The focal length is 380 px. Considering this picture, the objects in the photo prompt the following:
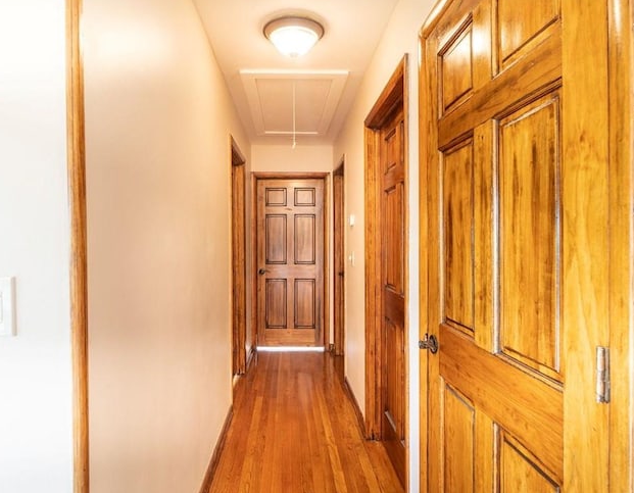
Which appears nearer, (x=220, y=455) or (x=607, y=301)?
(x=607, y=301)

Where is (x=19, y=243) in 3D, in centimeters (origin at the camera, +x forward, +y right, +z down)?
(79, -62, -1)

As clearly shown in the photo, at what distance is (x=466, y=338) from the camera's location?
1.19 meters

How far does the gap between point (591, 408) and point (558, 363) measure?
4.6 inches

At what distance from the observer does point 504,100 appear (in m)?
0.97

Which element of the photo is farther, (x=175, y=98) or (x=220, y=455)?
(x=220, y=455)

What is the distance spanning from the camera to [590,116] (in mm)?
691

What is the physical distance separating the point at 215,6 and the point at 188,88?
457mm

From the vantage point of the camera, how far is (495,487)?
1028 millimetres

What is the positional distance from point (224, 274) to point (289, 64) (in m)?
1.46

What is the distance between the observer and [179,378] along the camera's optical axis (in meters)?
1.57

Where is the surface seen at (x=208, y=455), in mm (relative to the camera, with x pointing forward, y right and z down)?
(2072, -590, 1138)

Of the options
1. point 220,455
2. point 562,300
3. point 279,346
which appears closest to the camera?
point 562,300

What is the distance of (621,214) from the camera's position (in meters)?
0.64

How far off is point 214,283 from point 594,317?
6.52 feet

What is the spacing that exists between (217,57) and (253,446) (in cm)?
242

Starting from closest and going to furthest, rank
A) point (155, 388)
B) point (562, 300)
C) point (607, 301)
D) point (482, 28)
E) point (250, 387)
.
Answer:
point (607, 301) → point (562, 300) → point (482, 28) → point (155, 388) → point (250, 387)

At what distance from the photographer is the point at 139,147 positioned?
1.16m

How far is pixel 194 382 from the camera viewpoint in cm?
180

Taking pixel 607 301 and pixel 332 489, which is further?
pixel 332 489

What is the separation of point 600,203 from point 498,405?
1.98 feet

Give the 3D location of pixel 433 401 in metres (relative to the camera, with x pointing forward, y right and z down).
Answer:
(1.43, 0.44, 0.58)

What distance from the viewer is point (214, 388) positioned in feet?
7.50
